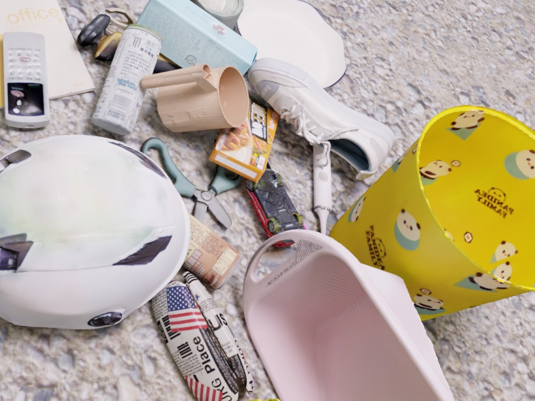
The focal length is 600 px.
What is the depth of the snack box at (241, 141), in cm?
87.0
